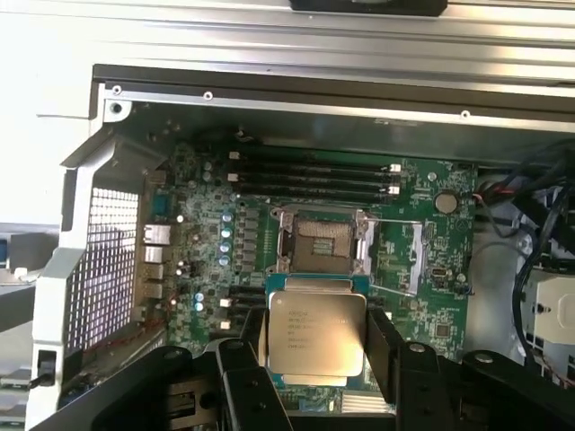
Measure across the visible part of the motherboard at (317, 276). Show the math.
Real size ≈ 30.3 cm
Edges: (143, 257), (468, 293)
Apparent size = sqrt((468 - 143)^2 + (293 - 257)^2) = 327 px
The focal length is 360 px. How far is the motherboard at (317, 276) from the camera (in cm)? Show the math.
Depth = focal length * real size / apparent size = 360 * 30.3 / 327 = 33.4 cm
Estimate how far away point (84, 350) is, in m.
0.222
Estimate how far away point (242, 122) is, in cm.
27.2
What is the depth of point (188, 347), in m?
0.343
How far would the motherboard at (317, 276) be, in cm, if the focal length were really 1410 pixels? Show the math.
Depth = focal length * real size / apparent size = 1410 * 30.3 / 327 = 130.7 cm
